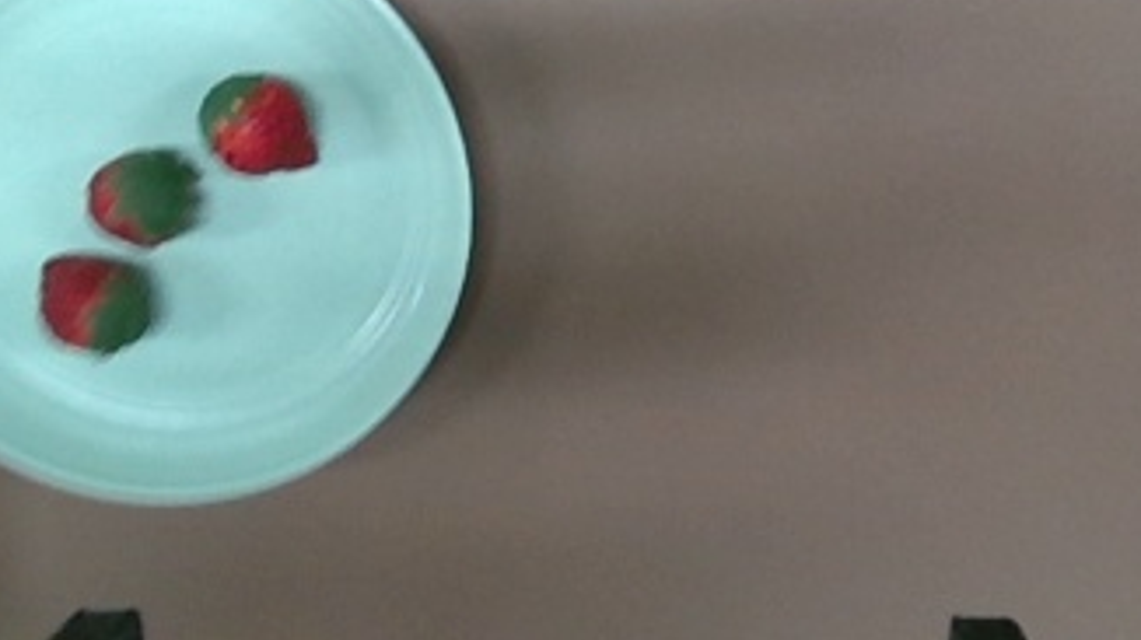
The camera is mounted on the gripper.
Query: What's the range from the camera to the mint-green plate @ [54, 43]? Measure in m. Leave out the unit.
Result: 0.428
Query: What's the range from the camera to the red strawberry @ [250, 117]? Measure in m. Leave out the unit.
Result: 0.416
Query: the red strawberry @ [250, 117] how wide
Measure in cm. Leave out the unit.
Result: 3.3
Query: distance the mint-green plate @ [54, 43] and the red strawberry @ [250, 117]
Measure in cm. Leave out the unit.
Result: 7.1
